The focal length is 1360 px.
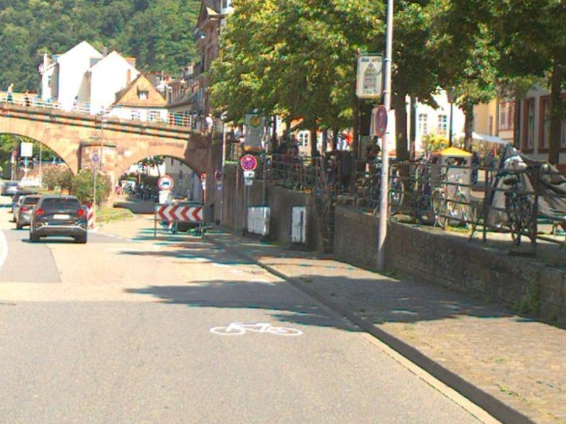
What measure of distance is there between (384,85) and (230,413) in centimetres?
1664

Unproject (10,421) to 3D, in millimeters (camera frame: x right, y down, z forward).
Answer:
(-1763, 1300, 8736)

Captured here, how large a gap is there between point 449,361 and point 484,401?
5.31ft

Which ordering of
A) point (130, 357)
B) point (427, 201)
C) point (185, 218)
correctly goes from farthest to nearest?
1. point (185, 218)
2. point (427, 201)
3. point (130, 357)

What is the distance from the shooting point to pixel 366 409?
943 centimetres

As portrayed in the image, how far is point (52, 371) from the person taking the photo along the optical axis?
11.2 meters

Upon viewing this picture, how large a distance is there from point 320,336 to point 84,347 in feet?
8.93

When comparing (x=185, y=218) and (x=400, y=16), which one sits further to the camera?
(x=185, y=218)

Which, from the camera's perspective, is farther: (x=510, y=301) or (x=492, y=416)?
(x=510, y=301)

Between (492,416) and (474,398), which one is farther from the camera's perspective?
(474,398)

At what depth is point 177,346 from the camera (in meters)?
13.2

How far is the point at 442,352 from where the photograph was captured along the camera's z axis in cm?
1229

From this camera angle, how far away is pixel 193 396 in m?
9.88

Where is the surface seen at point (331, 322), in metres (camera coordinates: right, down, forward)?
(0.57, 1.24, 16.05)

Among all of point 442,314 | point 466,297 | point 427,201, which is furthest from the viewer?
point 427,201

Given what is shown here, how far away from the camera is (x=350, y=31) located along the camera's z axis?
27.5m

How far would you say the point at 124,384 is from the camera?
1045 centimetres

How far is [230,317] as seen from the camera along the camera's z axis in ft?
53.4

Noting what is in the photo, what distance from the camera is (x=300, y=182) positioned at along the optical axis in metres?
45.0

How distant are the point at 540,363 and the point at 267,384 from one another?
234 cm

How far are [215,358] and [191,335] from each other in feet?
5.84

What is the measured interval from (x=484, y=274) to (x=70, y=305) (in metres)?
5.63

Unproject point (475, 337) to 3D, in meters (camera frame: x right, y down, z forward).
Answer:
(1.86, 1.16, 13.38)
